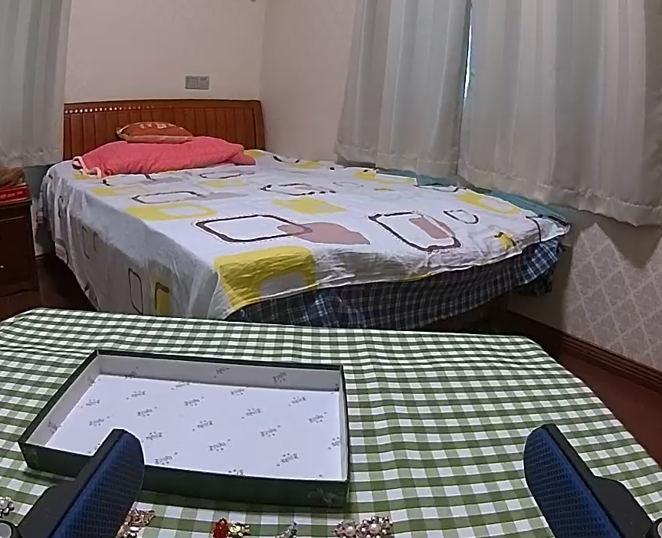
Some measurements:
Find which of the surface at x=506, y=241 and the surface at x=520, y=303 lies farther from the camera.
The surface at x=520, y=303
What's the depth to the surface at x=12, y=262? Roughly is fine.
7 feet
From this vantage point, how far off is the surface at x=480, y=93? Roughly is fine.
6 feet
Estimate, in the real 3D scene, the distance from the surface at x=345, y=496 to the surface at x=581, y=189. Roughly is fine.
5 feet
